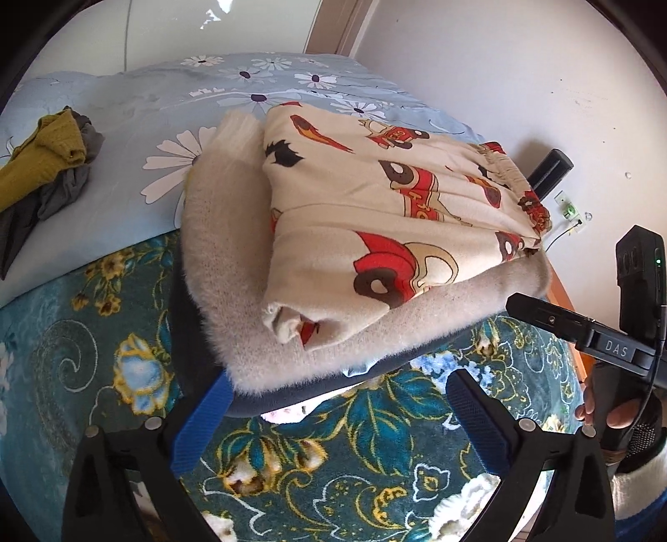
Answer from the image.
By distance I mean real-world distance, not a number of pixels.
Give an estimate of the distance between the spot at pixel (413, 313) and the spot at pixel (409, 109). Answer: I get 74.1 cm.
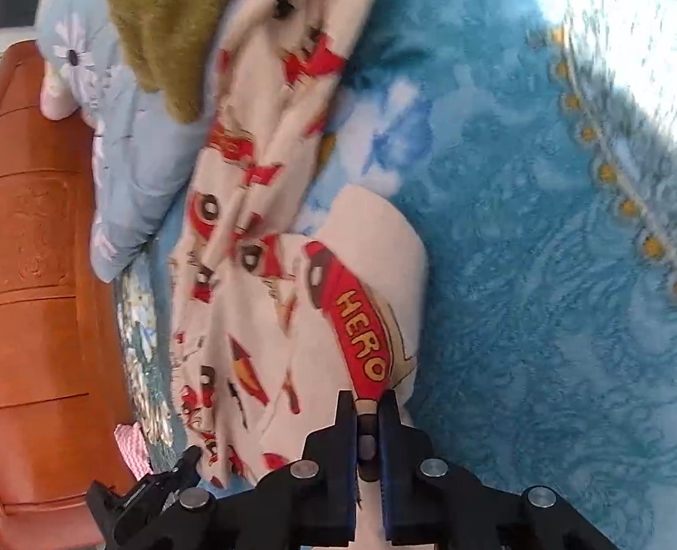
Give an estimate of the distance between the spot at pixel (90, 455) and the spot at pixel (480, 160). Answer: I get 99.7 cm.
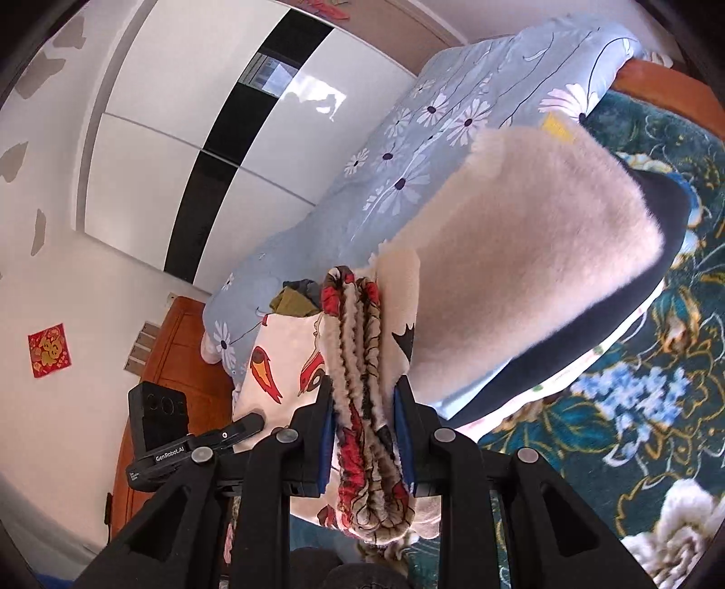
Give an estimate of the distance between the spot at pixel (186, 388) and the spot at pixel (191, 328). Answer: I get 43.3 cm.
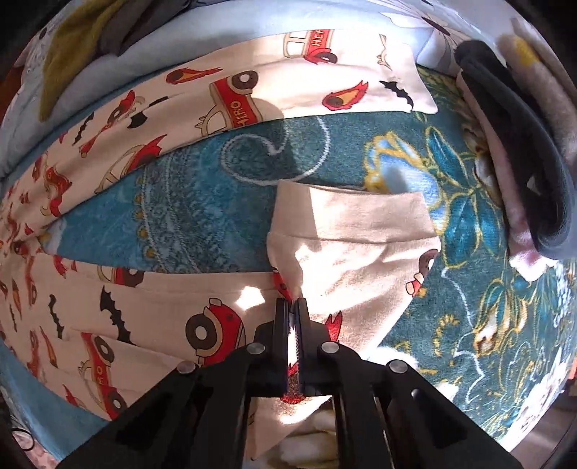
Give an estimate of the distance between the spot at pixel (193, 249) and the spot at pixel (418, 255). Answer: I get 13.8 cm.
